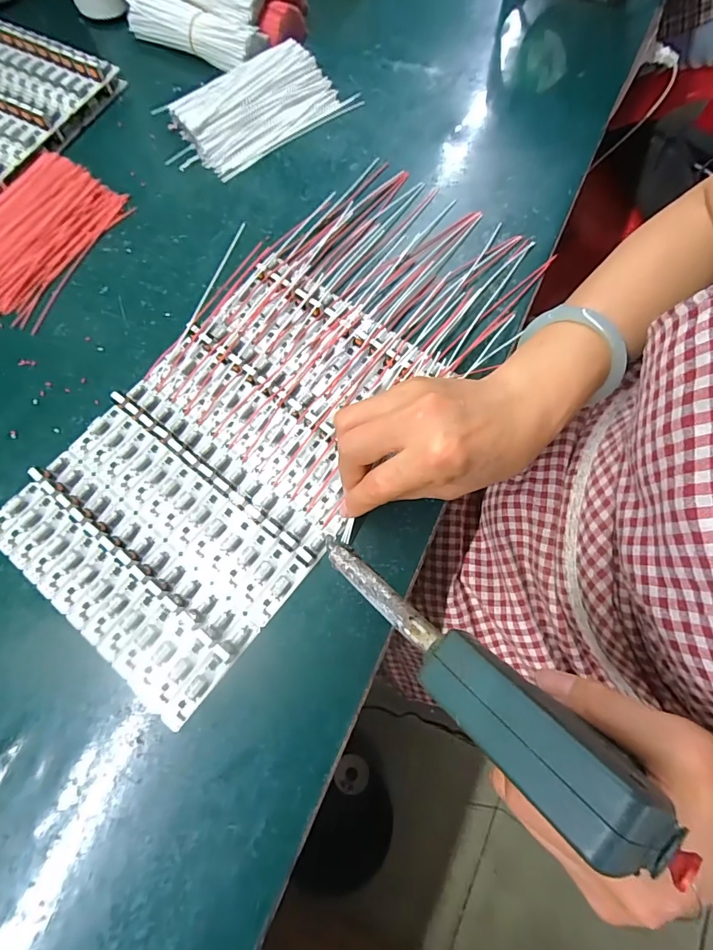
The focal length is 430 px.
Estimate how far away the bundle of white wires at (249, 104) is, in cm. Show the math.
Endpoints: (166, 162), (322, 73)
Physical size ≈ 16.9 cm
Apparent size = √((322 - 166)² + (162 - 73)²) = 180 px
Depth = focal length × physical size / apparent size = 430 × 16.9 / 180 = 40.4 cm
